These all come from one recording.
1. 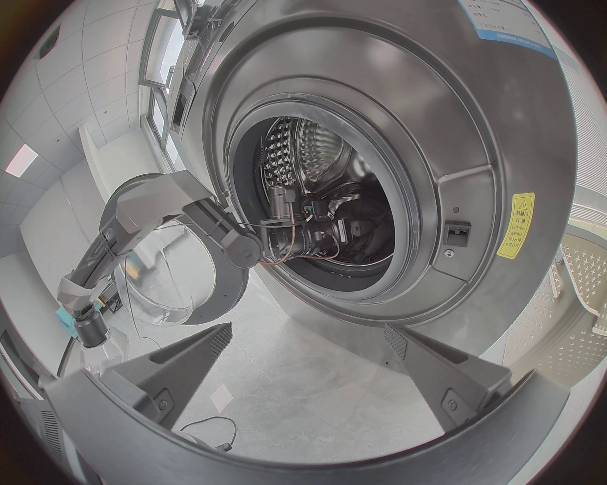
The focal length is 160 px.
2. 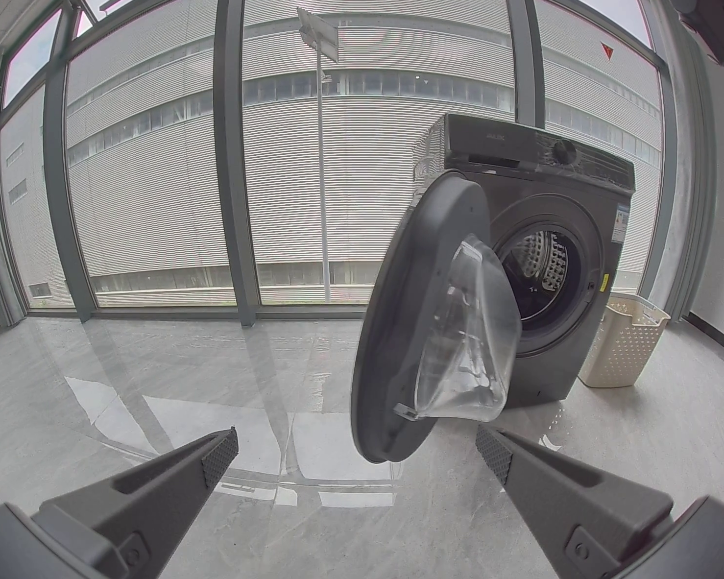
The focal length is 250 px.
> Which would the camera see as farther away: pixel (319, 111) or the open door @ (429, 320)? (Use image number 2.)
pixel (319, 111)
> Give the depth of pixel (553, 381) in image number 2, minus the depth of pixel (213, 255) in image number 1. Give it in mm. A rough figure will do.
349 mm
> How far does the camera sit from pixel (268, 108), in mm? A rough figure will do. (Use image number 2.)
1046 mm
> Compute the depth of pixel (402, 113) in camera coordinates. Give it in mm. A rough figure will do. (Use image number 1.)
84 mm
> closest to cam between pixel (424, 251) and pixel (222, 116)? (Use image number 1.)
pixel (424, 251)
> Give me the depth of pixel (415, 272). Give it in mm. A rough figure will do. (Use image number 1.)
154 mm
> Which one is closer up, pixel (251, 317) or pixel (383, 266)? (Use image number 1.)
pixel (383, 266)
